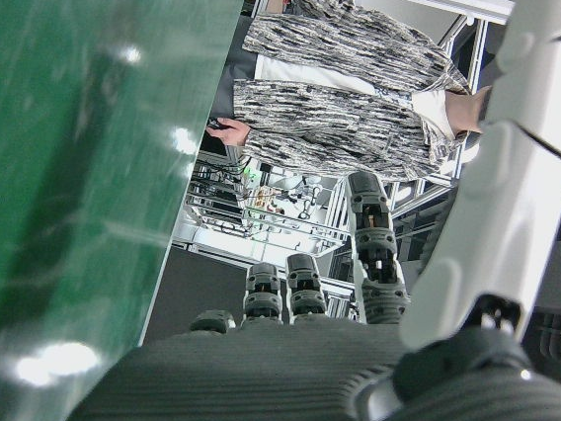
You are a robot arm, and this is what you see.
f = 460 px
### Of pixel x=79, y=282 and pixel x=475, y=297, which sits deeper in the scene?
Pixel x=79, y=282

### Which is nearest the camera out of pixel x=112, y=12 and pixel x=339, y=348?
Pixel x=339, y=348

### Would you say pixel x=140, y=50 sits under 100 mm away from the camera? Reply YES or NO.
NO

